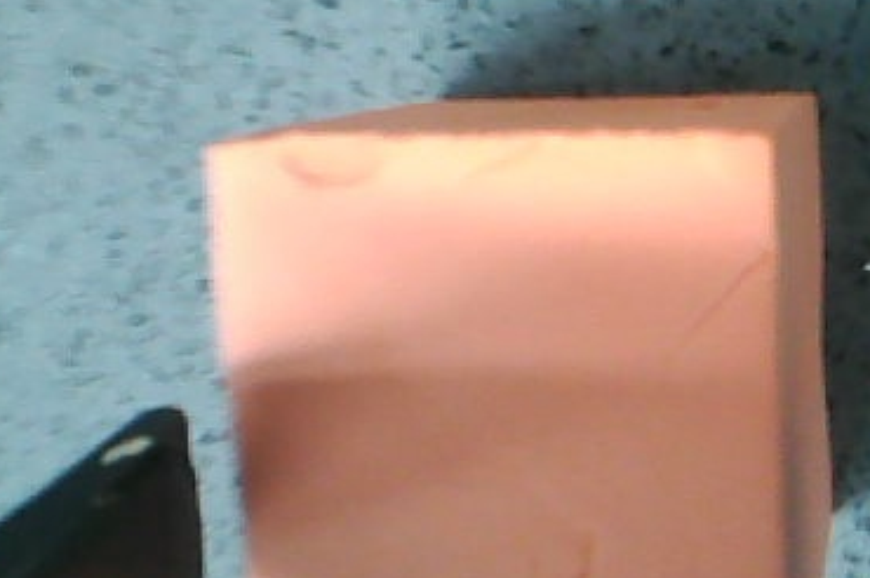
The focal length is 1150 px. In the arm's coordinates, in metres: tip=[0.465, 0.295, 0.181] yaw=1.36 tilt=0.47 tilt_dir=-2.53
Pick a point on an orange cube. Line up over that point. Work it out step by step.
Orange cube: pixel (520, 325)
Spot straight below the gripper: (587, 485)
Error right in the image ≈ 0.000 m
Error up in the image ≈ 0.019 m
Image right, in the arm's axes = (cos(yaw), sin(yaw)) = (cos(1.36), sin(1.36)) = (0.209, 0.978)
Image up, in the arm's axes = (-sin(yaw), cos(yaw)) = (-0.978, 0.209)
Move = error right · image right + error up · image up = 0.000 · (0.209, 0.978) + 0.019 · (-0.978, 0.209) = (-0.019, 0.004) m
Goal = tip + move = (0.465, 0.295) + (-0.019, 0.004) = (0.446, 0.299) m
Length of the move = √((-0.019)² + 0.004²) = 0.019 m
Lined up before moving (within 0.02 m)? 0.019 < 0.02, so yes
